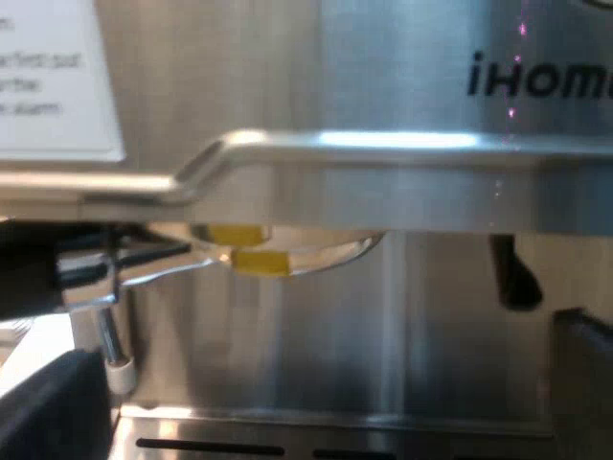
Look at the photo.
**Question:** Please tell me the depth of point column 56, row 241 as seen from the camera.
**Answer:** 14.7 cm

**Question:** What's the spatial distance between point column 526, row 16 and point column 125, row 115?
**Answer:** 5.8 cm

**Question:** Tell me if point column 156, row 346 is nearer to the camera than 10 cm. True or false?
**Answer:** false

